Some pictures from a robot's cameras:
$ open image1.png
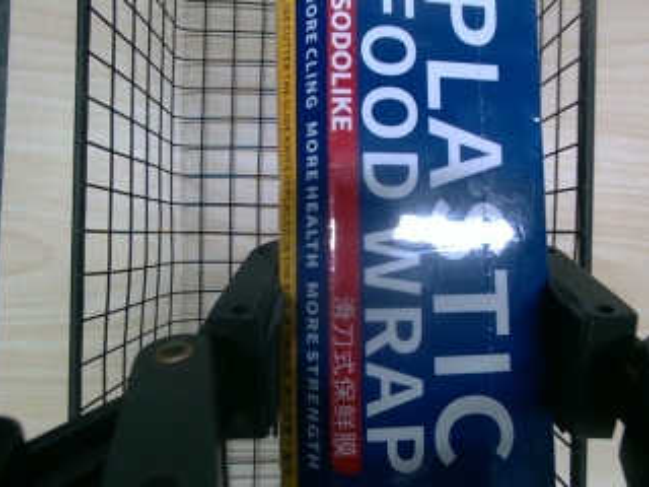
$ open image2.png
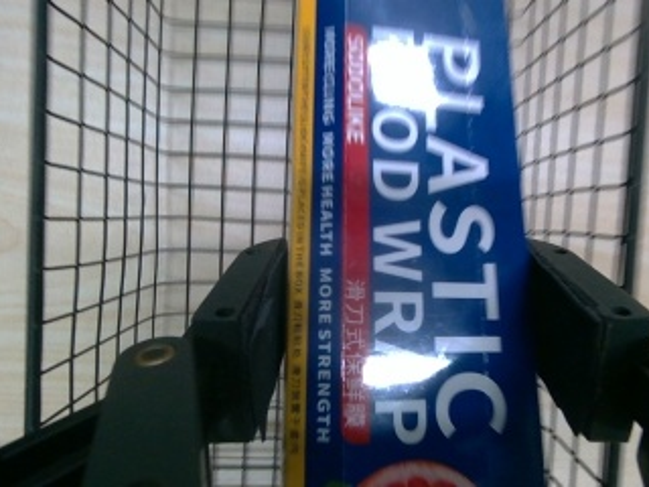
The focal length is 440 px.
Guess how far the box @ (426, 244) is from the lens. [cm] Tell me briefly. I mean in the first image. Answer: 8.1cm or so.
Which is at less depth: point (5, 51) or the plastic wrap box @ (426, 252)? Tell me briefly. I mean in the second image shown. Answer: The plastic wrap box @ (426, 252) is nearer.
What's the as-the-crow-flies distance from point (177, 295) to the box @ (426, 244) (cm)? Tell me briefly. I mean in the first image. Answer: The distance is about 15.1cm.
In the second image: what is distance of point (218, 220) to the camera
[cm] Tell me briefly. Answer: Depth: 18.4cm.
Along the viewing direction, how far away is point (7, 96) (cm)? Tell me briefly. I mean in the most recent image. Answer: It's roughly 18.2cm from the lens.
